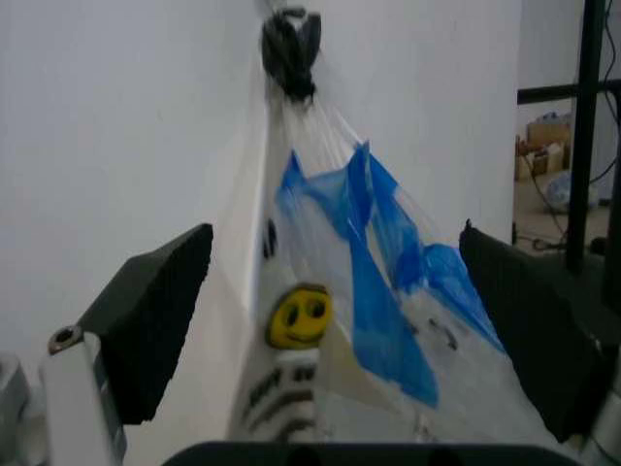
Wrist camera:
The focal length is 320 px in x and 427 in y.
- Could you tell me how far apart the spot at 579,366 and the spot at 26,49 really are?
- 36.3 centimetres.
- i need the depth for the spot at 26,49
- 24.9 centimetres.
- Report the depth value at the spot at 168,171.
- 31.3 centimetres.
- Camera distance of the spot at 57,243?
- 27.5 centimetres.
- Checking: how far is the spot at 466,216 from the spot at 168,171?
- 50.6 centimetres.
